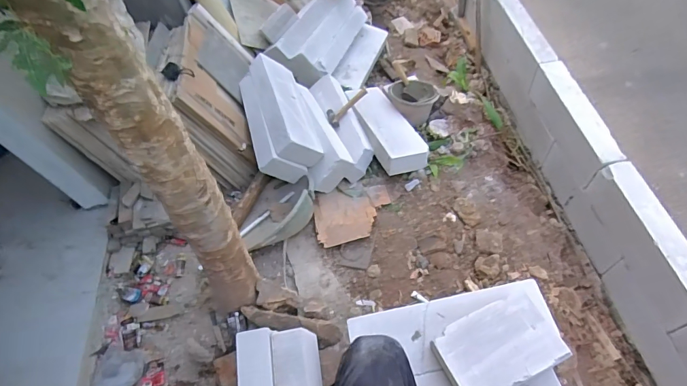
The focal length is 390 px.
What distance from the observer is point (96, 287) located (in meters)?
1.621

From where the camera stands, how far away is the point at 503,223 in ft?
5.129

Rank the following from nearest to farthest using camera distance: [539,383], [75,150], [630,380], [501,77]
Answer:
[539,383] → [630,380] → [75,150] → [501,77]

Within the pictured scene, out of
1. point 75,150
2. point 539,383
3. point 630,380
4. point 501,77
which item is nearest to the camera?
point 539,383

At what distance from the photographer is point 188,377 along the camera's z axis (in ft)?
4.681

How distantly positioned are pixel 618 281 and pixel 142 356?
179.3 cm

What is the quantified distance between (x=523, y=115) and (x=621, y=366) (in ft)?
3.717

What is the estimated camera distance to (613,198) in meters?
1.408

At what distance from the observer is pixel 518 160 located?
185.4 centimetres

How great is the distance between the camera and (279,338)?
1.145 m

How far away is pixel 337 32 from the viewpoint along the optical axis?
6.728ft

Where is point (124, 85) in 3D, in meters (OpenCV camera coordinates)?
(-0.355, -0.174, 0.636)

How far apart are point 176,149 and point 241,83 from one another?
1121 millimetres

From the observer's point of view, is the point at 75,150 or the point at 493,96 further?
the point at 493,96

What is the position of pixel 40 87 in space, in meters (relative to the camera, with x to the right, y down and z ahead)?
(-0.352, -0.123, 0.456)

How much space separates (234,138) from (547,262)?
53.09 inches

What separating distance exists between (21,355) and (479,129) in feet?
6.643

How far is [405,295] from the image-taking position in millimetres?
1453

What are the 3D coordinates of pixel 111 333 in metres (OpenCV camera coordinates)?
(-0.898, 0.545, 1.525)

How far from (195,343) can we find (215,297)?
17.2 cm

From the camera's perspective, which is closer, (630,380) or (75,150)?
(630,380)

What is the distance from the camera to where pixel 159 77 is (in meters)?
1.537

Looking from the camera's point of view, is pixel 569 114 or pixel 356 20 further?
pixel 356 20
